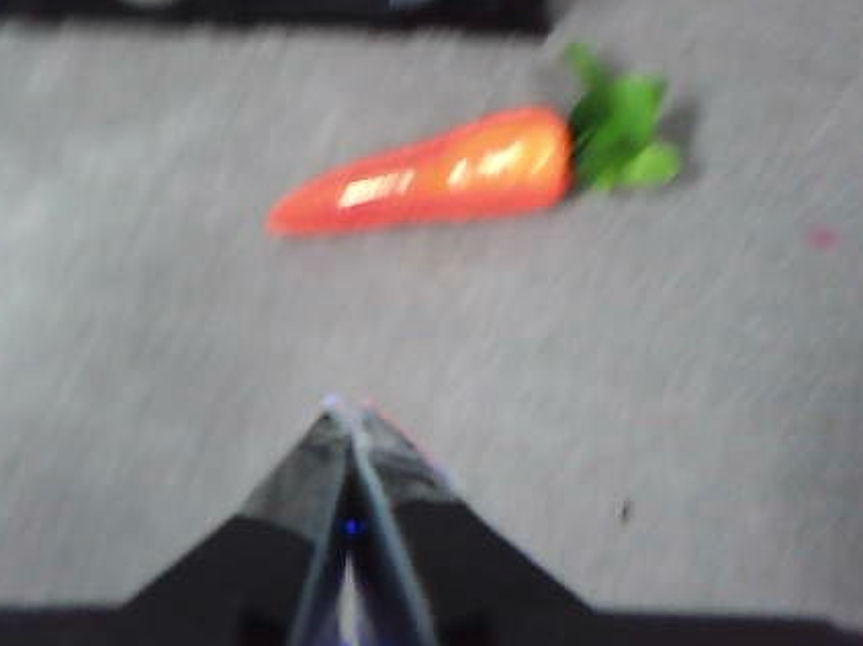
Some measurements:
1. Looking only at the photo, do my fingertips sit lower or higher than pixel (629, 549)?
higher
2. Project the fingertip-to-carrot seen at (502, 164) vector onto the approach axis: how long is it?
249 millimetres
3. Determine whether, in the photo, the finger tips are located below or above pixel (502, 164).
below
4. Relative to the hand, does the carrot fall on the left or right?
right
